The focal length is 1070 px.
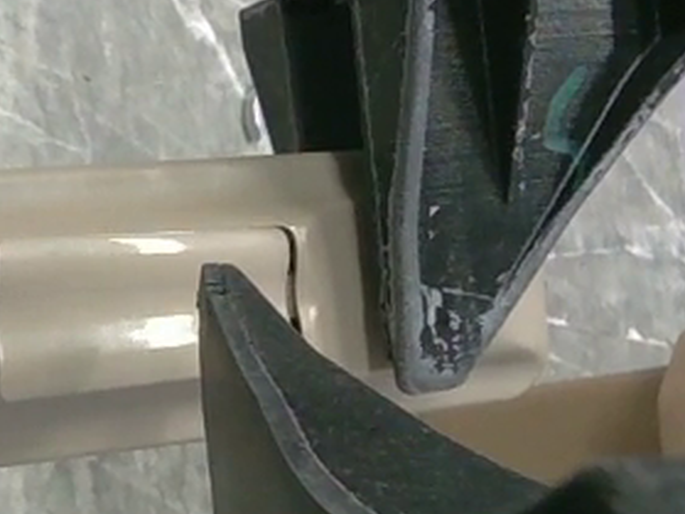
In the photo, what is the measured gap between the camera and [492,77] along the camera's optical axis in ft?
0.632

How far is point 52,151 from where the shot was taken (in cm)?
44.8

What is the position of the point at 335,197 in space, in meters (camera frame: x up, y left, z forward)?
(0.011, 0.002, 0.192)

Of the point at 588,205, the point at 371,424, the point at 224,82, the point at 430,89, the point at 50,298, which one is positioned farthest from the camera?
the point at 588,205

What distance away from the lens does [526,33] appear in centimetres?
18.6

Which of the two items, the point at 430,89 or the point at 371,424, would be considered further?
the point at 430,89

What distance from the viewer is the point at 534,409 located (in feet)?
1.699

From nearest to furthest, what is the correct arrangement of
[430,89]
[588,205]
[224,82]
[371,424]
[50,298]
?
[371,424] → [50,298] → [430,89] → [224,82] → [588,205]

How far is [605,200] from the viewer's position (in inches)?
29.45

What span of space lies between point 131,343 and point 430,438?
8.8 centimetres

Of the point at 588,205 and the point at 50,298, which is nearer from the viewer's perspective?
the point at 50,298

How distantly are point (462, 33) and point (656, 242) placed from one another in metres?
0.624

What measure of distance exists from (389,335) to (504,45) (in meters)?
0.053

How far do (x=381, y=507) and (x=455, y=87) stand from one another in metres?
0.125

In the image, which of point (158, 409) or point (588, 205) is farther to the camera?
point (588, 205)

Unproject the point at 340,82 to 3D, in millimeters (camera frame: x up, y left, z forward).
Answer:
(35, 1, 216)

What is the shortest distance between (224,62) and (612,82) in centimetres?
34.8

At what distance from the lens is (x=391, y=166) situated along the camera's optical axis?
182mm

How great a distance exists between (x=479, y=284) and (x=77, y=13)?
334 millimetres

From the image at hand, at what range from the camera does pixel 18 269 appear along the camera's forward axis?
0.524 ft

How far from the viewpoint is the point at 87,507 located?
1.421 feet

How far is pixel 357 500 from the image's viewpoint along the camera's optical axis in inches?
2.87

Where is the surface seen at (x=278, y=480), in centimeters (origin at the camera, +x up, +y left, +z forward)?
(-1.6, 0.5, 7.9)
